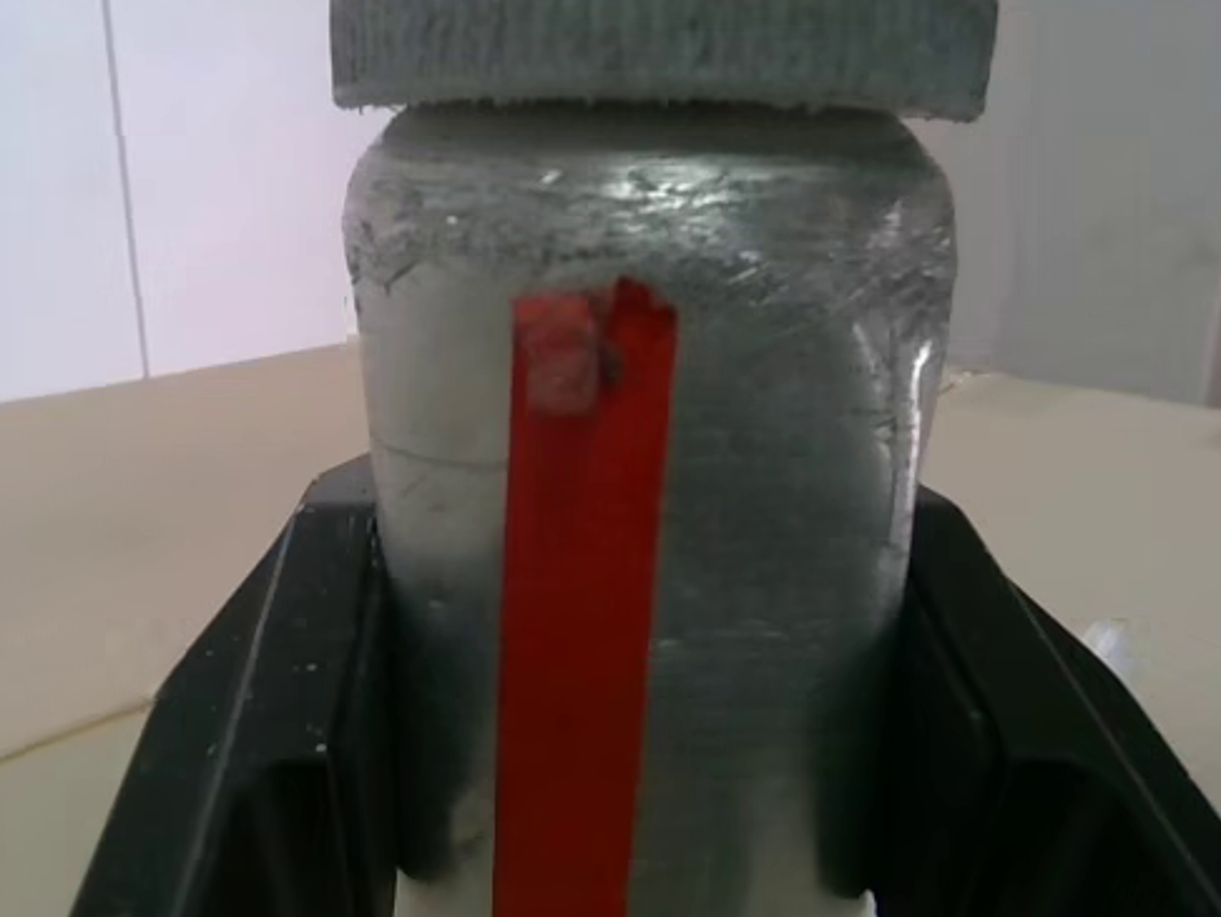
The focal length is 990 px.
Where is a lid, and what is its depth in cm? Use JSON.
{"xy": [662, 21], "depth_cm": 5.6}
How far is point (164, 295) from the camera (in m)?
0.679
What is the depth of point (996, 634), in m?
0.065
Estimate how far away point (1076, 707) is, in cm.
6.1
